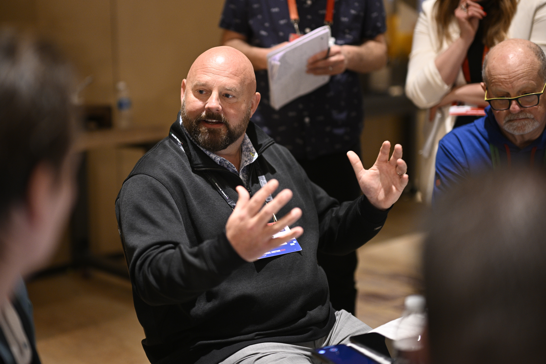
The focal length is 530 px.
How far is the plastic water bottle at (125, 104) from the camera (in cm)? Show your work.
Endpoints: (123, 81), (124, 128)
Physical size: about 36.8 cm
Apparent size = sqrt((124 - 123)^2 + (128 - 81)^2) = 47 px
Distance from the camera = focal length * physical size / apparent size = 530 * 36.8 / 47 = 415.0 cm
